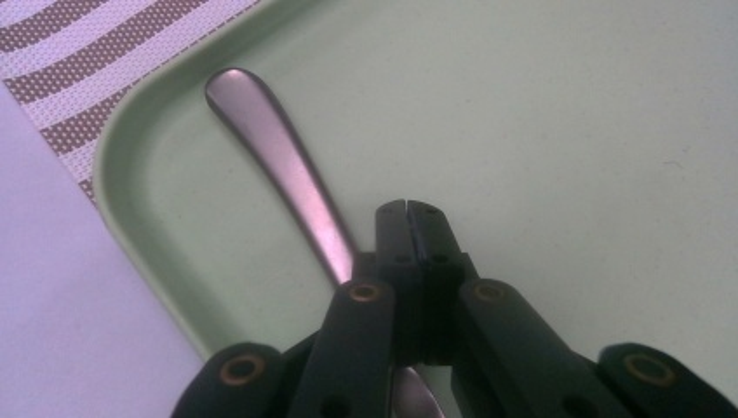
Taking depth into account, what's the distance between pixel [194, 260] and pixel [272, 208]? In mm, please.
27 millimeters.
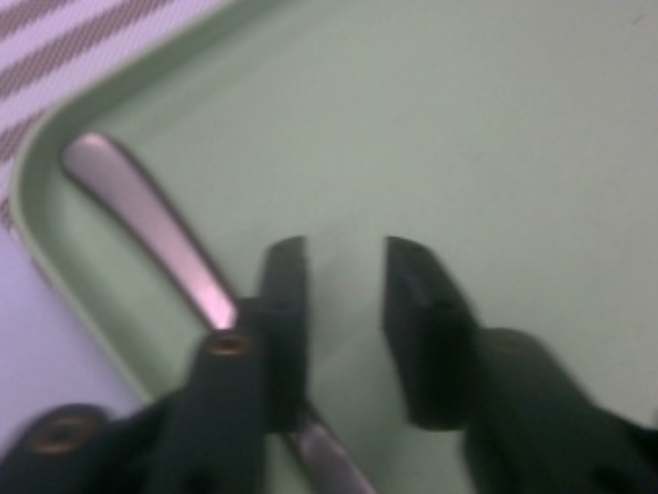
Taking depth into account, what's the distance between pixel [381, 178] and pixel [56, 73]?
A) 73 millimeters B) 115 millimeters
B
